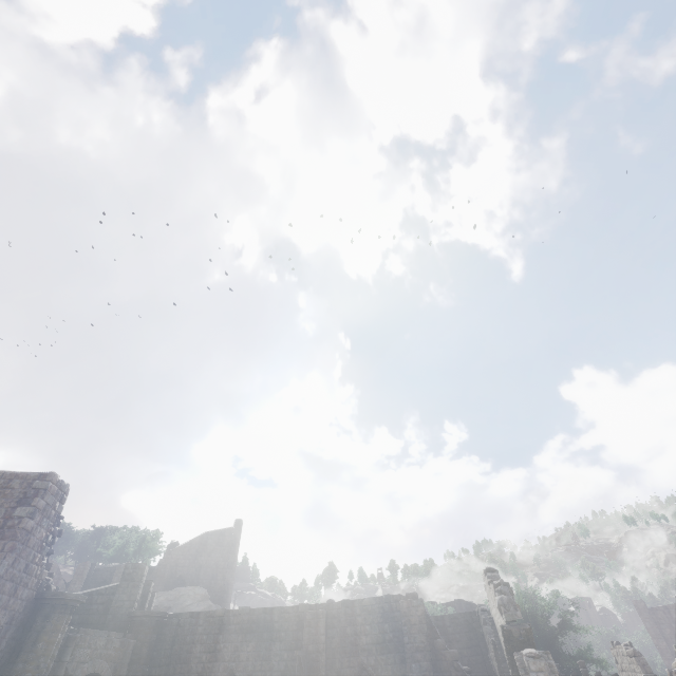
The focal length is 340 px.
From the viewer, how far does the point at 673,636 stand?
42906 mm

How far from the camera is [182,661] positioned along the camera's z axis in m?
19.8

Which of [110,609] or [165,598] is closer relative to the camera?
[110,609]

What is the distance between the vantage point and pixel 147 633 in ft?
66.7

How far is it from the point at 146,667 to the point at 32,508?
12.7 m

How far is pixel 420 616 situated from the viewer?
18281mm

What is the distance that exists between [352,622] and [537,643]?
34547mm

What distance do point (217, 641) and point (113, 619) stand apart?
6.60 m

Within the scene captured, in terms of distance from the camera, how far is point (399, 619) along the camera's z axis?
734 inches

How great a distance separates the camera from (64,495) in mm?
16984

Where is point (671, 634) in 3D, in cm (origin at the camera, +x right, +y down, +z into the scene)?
(4249, 3777, 4309)

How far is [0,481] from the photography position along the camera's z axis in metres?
15.6

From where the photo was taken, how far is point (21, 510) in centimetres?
1487

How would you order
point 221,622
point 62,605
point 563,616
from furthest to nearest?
point 563,616 → point 221,622 → point 62,605

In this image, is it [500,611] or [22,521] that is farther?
[22,521]

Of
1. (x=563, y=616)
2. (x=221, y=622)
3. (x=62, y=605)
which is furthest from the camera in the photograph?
(x=563, y=616)

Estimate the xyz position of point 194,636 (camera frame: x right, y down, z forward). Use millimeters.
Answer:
(-8700, 18139, 20547)

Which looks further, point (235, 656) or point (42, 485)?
point (235, 656)

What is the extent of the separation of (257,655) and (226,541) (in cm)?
3935

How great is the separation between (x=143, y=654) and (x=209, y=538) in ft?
120

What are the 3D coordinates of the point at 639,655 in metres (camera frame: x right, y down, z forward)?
(20.83, 21.92, 23.34)

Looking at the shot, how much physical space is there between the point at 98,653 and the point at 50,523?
25.3ft

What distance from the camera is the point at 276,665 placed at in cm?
1862
